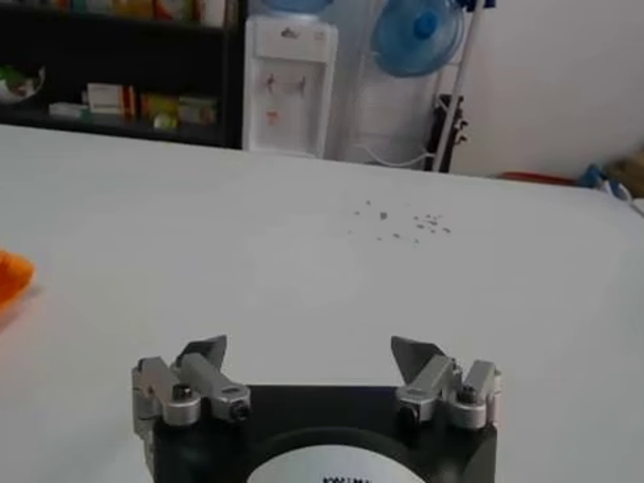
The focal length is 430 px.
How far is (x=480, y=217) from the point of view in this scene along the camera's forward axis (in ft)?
1.697

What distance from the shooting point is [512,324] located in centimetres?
35.5

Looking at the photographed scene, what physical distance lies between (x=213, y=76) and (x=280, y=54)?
1.601 feet

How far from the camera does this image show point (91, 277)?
33.4 centimetres

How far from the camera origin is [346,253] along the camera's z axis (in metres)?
0.414

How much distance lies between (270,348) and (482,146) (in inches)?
74.21

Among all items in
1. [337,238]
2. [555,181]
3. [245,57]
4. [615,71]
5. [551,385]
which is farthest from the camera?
[555,181]

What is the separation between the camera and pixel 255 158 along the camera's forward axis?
58.9 cm

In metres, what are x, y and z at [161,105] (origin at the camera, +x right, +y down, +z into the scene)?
(-0.662, -0.560, 1.726)

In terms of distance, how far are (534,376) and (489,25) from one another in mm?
1750

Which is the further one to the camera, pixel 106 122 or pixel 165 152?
pixel 106 122

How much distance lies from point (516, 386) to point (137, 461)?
0.243 meters

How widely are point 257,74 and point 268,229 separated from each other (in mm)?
1137

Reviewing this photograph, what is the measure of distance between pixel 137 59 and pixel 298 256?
1692 millimetres

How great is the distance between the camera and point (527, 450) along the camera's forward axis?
257mm

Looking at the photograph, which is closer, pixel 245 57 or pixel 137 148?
pixel 137 148

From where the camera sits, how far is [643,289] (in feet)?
1.398

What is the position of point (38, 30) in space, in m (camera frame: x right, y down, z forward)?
(-1.153, -0.857, 1.654)

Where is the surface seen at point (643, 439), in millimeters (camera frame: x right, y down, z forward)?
(196, 121, 277)

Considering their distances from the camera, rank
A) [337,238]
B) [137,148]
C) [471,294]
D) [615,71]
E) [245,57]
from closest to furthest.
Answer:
[471,294] < [337,238] < [137,148] < [245,57] < [615,71]

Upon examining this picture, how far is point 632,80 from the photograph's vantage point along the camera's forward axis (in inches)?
71.72

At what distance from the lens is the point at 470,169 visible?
2.014 m
